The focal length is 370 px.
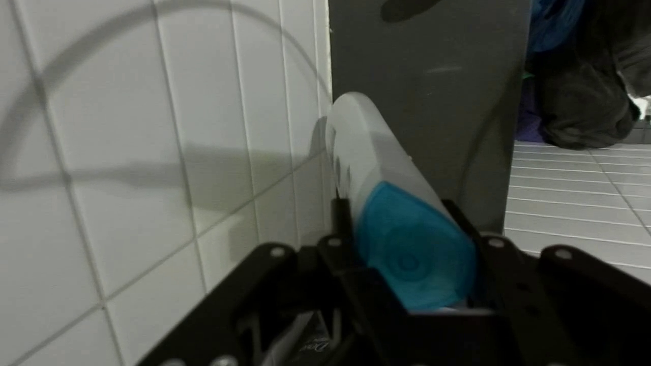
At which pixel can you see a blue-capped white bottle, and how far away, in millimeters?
(376, 145), 193 millimeters

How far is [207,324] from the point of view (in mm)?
87

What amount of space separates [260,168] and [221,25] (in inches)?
4.94

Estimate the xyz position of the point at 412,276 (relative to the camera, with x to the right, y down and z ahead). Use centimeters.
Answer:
(3.1, 3.3, 13.2)

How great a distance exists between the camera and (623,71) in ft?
3.407

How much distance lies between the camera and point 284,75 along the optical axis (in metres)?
0.373

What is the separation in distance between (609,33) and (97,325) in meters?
1.304

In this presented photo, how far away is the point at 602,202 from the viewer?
2.593 feet

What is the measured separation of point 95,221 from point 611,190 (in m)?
1.001

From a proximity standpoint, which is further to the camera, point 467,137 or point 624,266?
point 624,266

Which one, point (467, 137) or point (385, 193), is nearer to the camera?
point (385, 193)

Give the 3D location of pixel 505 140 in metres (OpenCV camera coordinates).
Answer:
(0.201, -0.048, 0.418)

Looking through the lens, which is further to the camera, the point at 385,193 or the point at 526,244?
the point at 526,244

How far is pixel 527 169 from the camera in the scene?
1.008 metres

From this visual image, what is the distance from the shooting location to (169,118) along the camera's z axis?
0.240m

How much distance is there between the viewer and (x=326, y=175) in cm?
49.9

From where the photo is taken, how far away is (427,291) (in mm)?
131

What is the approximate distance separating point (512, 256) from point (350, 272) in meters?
0.054
